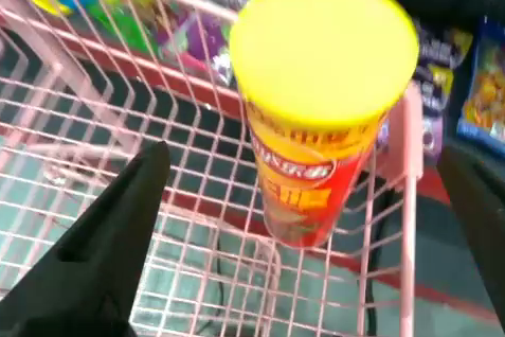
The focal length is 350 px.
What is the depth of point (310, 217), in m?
0.213
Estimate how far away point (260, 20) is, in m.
0.138
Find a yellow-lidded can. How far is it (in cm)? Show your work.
Location: (324, 47)
Edges: (233, 65), (374, 138)
Apparent size = √((374 − 233)² + (138 − 65)²) = 159 px
True size ≈ 6.4 cm
Depth = focal length × true size / apparent size = 350 × 6.4 / 159 = 14.1 cm
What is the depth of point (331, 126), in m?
0.126
